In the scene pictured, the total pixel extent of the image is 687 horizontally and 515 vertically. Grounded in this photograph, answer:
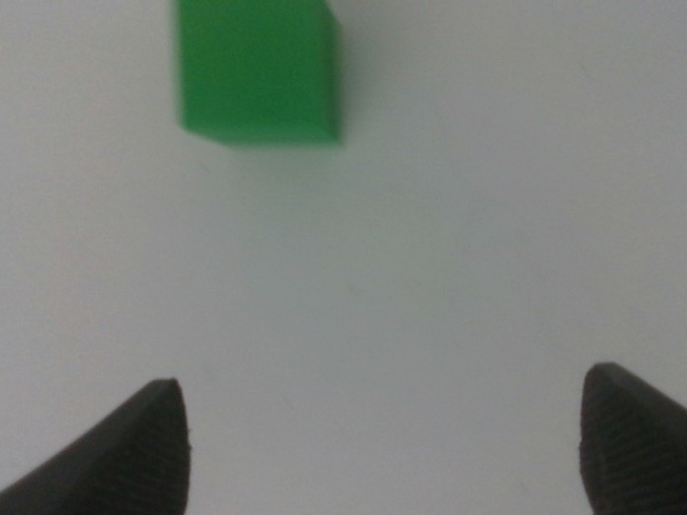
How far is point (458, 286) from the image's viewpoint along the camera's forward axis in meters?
0.27

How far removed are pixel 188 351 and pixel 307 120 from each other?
0.12 meters

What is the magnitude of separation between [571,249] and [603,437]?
0.531 feet

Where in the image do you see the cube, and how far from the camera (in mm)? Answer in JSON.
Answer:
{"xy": [258, 69], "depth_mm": 208}

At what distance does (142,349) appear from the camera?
0.29m

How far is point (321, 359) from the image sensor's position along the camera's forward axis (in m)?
0.28

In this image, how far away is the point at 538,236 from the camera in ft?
0.85

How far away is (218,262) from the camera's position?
0.28 metres

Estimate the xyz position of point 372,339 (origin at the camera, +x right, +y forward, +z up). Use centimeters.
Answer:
(1.2, 27.3, -3.5)

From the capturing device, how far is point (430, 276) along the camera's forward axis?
268mm

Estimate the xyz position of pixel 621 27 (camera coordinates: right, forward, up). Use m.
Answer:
(0.109, 0.251, 0.090)

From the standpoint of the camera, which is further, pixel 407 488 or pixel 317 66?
pixel 407 488

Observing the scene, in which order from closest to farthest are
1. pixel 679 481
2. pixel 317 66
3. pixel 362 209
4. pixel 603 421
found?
pixel 679 481 → pixel 603 421 → pixel 317 66 → pixel 362 209

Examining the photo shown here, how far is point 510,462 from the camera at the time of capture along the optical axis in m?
0.27

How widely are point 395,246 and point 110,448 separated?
0.19 m

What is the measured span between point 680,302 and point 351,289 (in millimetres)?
132

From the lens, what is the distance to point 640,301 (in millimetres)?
255

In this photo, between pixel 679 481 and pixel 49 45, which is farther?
pixel 49 45
